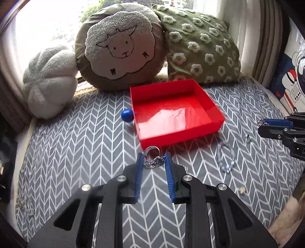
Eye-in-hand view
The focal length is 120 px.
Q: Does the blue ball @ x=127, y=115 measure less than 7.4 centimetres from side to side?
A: Yes.
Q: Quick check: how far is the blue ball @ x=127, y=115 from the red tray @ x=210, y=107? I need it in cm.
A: I get 22 centimetres.
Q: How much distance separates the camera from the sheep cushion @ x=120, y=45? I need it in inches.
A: 12 inches or so.
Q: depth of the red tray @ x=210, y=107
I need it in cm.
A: 29 centimetres, roughly.
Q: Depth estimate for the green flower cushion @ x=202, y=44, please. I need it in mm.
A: The depth is 318 millimetres.
